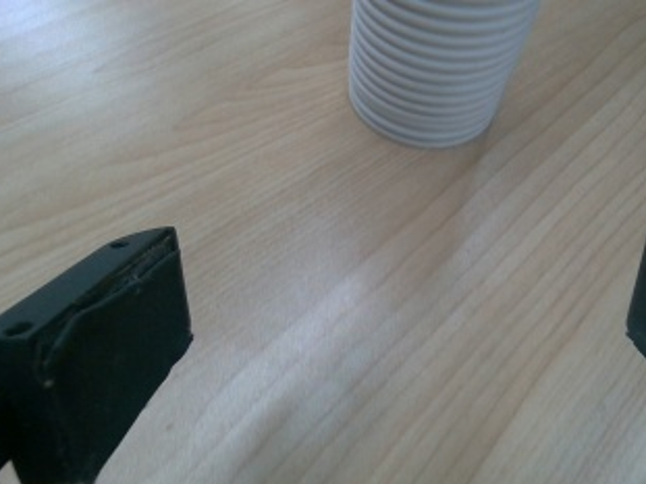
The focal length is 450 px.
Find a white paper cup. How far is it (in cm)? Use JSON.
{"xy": [437, 48], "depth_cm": 16.1}
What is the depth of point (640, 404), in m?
0.154
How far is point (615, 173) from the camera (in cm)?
20.7
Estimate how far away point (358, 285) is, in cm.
16.7
